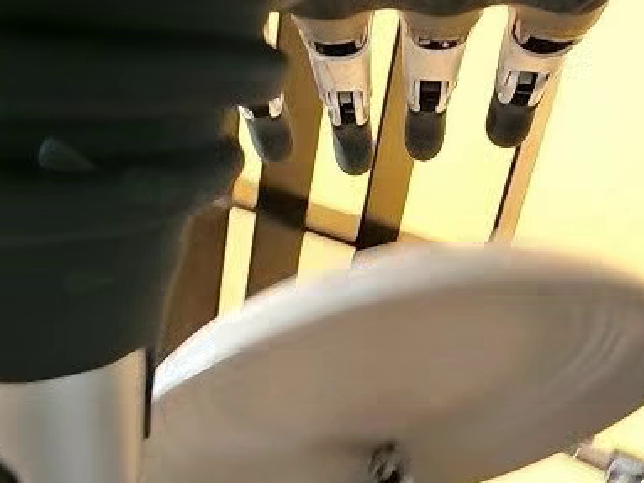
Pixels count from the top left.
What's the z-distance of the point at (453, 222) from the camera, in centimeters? Estimated at 70 cm.
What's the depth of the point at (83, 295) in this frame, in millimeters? Roughly 62 mm from the viewpoint.
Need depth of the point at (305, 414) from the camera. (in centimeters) Its depth is about 24 cm.
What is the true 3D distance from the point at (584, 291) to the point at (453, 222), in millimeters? Roughly 516 mm in a straight line.
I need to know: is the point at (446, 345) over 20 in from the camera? no
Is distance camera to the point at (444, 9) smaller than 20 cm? yes
